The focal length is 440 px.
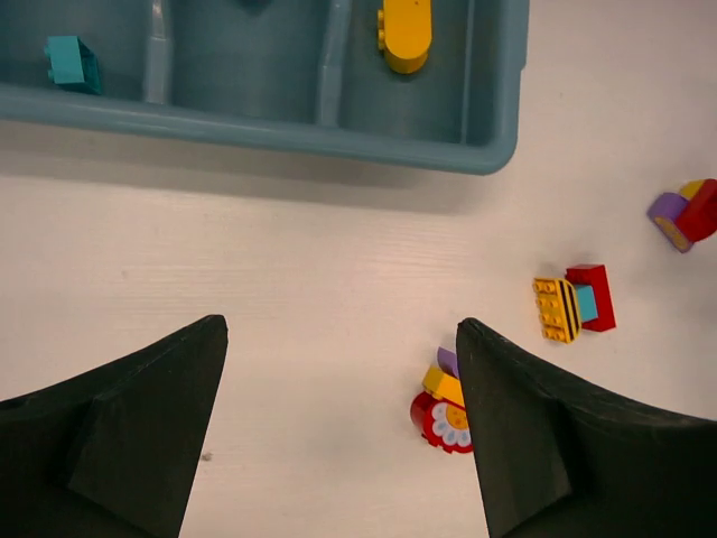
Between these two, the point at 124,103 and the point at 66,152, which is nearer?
the point at 124,103

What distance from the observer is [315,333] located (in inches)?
15.03

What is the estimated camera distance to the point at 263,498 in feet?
1.230

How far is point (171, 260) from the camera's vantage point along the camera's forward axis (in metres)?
0.353

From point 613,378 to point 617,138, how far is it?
0.251 meters

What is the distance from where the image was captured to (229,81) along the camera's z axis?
0.346m

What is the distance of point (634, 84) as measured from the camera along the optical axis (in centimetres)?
45.5

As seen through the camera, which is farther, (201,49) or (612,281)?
(612,281)

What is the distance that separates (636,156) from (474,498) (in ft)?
1.277

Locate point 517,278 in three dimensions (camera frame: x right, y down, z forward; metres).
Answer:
(0.159, 0.003, 0.427)

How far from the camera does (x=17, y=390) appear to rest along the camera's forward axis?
0.329 meters

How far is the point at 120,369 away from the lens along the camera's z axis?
9.6cm

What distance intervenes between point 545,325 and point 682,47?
34.1cm

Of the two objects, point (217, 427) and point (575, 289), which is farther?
point (575, 289)

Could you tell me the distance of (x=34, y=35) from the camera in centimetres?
30.5

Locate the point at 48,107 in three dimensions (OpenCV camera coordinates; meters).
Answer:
(-0.176, -0.097, 0.250)

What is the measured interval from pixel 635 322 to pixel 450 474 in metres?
0.255

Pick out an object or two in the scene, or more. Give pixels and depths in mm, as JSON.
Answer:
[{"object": "teal brick", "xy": [73, 62], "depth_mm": 300}]
